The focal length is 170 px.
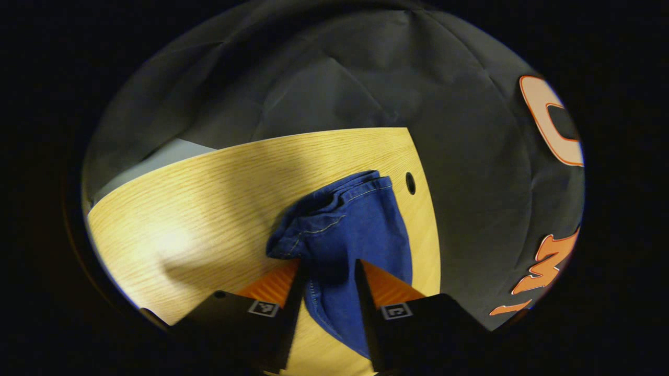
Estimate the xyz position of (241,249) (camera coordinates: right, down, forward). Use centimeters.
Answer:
(-6.9, 5.0, 10.4)

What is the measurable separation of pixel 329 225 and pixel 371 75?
1.537 ft

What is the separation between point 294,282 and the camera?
92 mm

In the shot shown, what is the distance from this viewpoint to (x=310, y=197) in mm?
155

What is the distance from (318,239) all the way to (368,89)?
486 millimetres

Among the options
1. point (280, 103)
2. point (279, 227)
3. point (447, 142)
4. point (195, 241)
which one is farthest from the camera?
point (280, 103)

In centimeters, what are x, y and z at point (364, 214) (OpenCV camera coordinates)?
(3.7, 3.2, 19.7)

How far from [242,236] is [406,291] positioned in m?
0.121

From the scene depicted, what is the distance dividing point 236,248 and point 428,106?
539 millimetres

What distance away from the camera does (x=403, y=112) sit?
42.4cm

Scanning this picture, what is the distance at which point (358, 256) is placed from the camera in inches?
6.78

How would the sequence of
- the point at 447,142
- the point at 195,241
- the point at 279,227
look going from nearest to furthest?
1. the point at 195,241
2. the point at 279,227
3. the point at 447,142

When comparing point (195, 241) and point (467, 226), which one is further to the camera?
point (467, 226)

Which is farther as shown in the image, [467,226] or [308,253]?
[467,226]

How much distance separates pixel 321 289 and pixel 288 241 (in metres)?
0.062

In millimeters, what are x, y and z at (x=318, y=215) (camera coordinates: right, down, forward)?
(-13, 24, 141)

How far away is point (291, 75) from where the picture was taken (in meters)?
0.379

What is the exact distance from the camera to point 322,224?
14.1 centimetres

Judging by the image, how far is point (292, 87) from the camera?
44.0 centimetres

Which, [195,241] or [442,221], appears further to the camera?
[442,221]

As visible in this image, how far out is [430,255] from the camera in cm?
44.9

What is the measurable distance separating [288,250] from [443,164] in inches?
20.30

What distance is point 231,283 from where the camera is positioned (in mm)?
90
